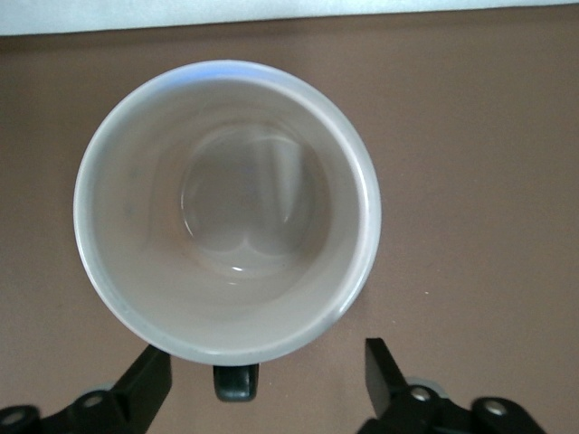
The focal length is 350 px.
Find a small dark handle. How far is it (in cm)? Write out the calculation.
Pixel: (237, 382)
Edges: (213, 383), (257, 383)
Apparent size = 257 − 213 = 44 px
Actual size ≈ 1.6 cm
Depth = focal length × actual size / apparent size = 350 × 1.6 / 44 = 12.7 cm
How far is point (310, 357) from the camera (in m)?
0.20
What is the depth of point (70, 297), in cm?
19.3
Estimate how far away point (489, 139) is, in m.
0.20
